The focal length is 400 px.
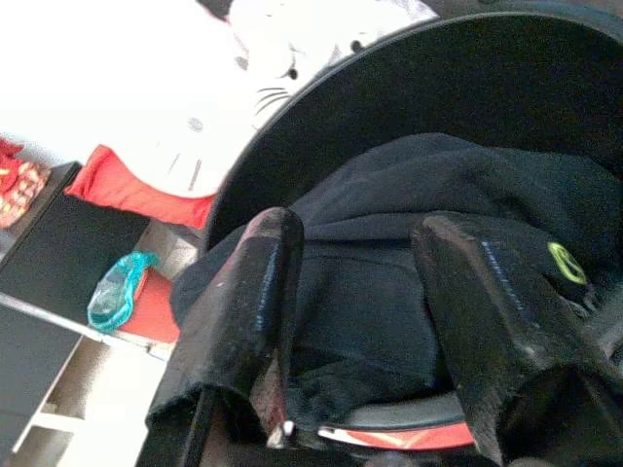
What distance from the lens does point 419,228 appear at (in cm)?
10.3

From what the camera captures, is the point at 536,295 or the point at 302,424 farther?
the point at 302,424

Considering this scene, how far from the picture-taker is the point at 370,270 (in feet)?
0.633

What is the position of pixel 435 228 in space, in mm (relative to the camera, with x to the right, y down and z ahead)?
(29, 0, 91)

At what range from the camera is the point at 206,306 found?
65mm

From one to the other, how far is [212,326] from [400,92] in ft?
1.047

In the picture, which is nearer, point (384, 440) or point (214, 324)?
point (214, 324)

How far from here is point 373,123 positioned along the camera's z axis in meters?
0.365

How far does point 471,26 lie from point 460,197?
0.441 feet

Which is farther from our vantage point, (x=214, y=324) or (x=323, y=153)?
(x=323, y=153)

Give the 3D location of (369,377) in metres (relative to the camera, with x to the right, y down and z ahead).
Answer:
(0.024, 0.063, 0.168)

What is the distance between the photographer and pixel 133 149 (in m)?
0.812

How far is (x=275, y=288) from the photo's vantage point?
67mm

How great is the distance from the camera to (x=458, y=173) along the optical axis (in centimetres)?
21.5

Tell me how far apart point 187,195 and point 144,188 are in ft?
0.378

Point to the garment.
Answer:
(390, 244)

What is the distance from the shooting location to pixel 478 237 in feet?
0.249

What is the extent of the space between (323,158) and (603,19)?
0.757ft
